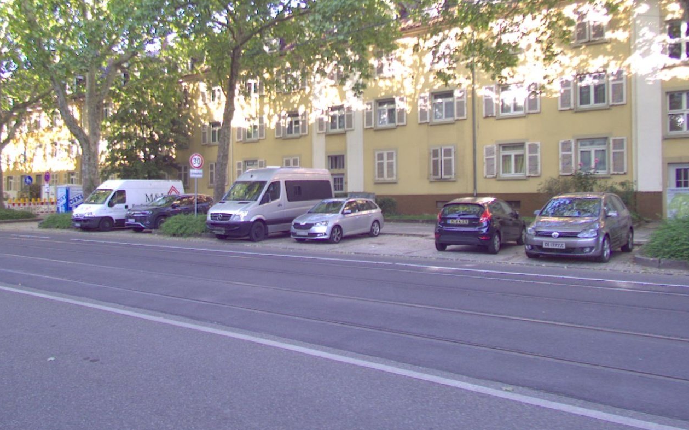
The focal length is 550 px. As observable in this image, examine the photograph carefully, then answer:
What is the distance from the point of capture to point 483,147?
2802 cm

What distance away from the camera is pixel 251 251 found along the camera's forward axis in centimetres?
1565

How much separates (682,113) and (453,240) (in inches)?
574

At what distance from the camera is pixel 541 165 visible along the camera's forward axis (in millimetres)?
26613

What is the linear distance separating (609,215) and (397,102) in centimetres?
1810

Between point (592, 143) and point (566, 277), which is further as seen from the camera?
point (592, 143)

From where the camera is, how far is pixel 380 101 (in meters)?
31.2

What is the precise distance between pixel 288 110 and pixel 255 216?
57.1ft

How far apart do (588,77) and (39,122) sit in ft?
159

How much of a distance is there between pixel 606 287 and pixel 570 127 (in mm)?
18822

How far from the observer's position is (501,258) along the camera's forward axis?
14.3 metres

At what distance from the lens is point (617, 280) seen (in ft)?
31.7

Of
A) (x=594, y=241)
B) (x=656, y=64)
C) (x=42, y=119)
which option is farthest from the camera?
(x=42, y=119)

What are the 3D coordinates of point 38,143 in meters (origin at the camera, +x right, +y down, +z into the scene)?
(-30.12, -6.76, 50.71)

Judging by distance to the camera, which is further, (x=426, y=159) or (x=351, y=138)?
(x=351, y=138)

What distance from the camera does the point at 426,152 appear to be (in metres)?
29.6

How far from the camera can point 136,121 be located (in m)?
35.9

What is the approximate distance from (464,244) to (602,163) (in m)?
13.8

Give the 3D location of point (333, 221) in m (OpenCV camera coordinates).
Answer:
(-0.39, 0.18, 18.06)

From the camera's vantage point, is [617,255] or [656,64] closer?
[617,255]

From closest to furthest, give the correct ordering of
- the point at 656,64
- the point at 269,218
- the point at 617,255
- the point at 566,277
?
the point at 566,277 < the point at 617,255 < the point at 269,218 < the point at 656,64

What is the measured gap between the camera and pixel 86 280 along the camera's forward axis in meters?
9.28

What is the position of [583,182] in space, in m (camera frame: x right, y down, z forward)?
(10.40, -1.43, 25.21)
